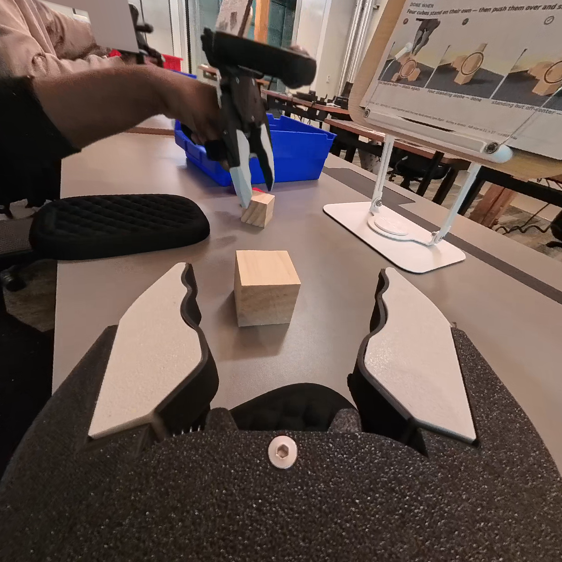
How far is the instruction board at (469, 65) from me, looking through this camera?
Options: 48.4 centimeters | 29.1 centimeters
29.1 centimeters
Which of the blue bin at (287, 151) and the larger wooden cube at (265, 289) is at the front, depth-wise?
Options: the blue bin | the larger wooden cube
the larger wooden cube
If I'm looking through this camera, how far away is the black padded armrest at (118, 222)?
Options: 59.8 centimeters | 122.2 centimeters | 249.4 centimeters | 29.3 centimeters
29.3 centimeters
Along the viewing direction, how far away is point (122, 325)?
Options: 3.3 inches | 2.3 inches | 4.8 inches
3.3 inches
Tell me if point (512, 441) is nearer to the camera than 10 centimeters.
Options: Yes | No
Yes
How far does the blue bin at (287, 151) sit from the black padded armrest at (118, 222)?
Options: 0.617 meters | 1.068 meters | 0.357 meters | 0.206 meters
0.357 meters
